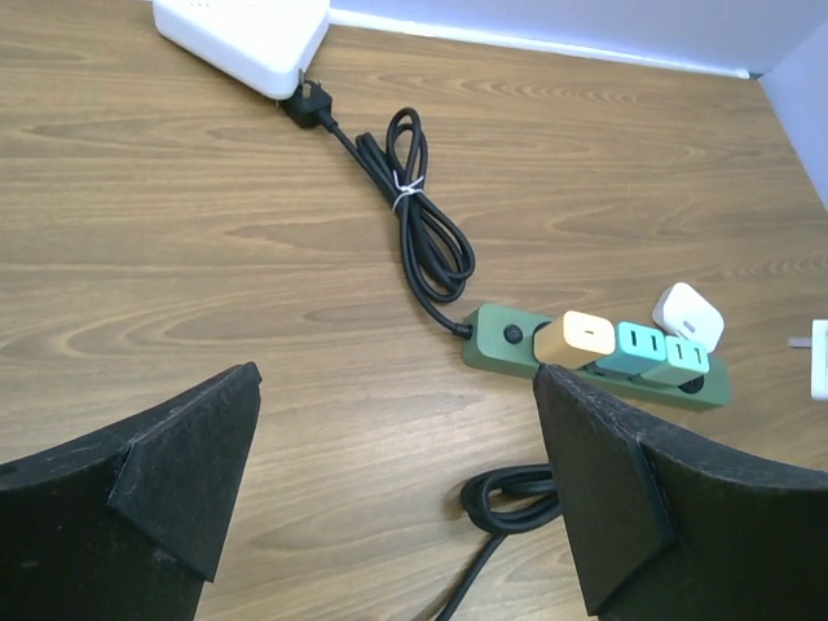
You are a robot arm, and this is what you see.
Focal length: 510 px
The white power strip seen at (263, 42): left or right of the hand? left
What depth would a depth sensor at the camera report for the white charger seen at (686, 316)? 48.2 cm
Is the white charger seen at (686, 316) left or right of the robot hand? right
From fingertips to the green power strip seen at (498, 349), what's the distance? 24.7 cm
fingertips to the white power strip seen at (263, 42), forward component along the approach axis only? 34.2 cm
